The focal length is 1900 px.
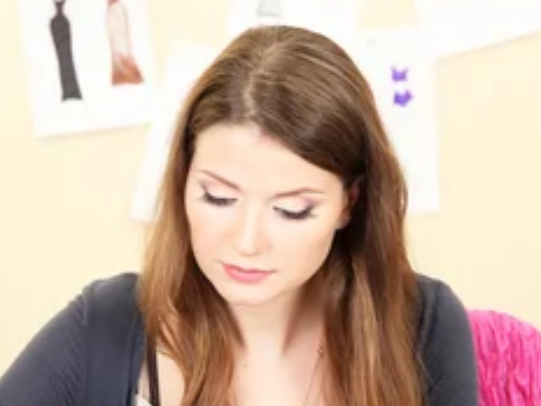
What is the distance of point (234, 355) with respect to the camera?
2358 millimetres

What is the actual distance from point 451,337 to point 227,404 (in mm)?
294

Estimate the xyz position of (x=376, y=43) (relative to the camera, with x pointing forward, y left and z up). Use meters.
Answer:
(4.20, -0.23, 0.35)

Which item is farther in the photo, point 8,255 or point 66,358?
point 8,255

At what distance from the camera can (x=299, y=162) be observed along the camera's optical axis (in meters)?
2.18

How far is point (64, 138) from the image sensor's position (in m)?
4.23

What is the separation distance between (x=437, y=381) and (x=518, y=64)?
1937mm

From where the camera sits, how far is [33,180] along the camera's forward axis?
13.9 feet

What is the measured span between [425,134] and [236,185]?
2.06 meters

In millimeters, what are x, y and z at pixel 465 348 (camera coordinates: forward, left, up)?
(2380, -243, -182)

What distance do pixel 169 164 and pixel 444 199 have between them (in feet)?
6.37

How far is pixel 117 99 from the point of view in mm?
4215

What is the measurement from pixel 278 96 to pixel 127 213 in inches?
80.9

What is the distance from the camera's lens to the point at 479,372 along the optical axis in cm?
266

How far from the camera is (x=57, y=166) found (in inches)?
166

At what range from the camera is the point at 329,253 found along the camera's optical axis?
7.84ft

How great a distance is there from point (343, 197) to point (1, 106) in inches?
82.3

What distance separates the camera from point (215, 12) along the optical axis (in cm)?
422

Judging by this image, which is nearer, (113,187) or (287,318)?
(287,318)

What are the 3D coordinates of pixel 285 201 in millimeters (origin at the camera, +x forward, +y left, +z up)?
(2171, -17, 1)

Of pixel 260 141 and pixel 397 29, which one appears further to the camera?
pixel 397 29
